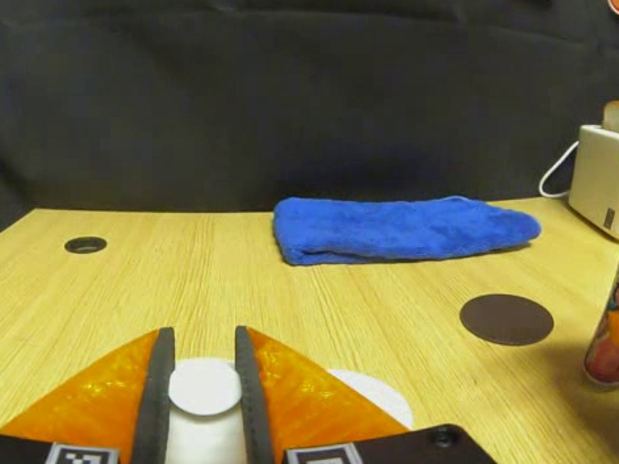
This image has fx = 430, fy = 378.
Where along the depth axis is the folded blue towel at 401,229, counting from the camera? It's about 52.1 cm away.
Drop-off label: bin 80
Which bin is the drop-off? Bin 80.
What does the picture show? A gripper with orange fingers is over a light wooden table with a folded blue cloth, round discs and a few objects at the right edge, in front of a black curtain.
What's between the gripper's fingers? A white object with a round top.
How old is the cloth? Can't tell from the photo.
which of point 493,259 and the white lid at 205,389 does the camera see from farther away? Point 493,259 lies farther out.
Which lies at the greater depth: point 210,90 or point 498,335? That would be point 210,90.
